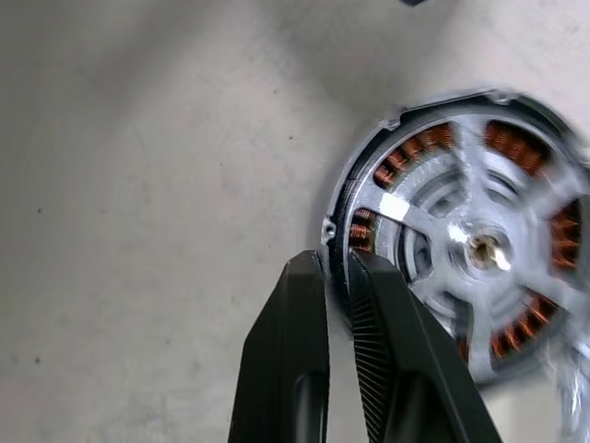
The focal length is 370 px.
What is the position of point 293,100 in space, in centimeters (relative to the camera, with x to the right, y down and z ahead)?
(0.1, -4.1, 12.2)

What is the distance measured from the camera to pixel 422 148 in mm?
112

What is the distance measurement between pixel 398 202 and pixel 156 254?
0.077 m

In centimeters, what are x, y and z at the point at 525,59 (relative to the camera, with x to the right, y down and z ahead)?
(9.4, -6.5, 14.4)

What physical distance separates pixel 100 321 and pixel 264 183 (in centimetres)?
6.8

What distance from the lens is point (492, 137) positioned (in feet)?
0.369

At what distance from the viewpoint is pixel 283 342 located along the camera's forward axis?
63mm

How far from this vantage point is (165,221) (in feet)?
0.381

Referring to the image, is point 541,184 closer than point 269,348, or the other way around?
point 269,348

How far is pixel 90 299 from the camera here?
0.369 feet

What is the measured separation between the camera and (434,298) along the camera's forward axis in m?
0.111

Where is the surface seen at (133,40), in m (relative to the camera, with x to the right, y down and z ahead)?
(-0.049, -0.056, 0.111)

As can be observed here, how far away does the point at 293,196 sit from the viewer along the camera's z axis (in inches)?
4.87

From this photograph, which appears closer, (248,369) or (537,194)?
(248,369)

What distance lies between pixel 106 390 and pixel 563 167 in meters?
0.160

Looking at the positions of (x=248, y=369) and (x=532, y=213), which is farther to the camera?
(x=532, y=213)

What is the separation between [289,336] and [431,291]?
62mm

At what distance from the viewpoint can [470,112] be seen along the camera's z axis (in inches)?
4.30

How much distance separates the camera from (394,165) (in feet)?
0.365

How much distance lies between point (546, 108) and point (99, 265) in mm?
147

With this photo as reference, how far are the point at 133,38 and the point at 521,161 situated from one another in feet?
0.416
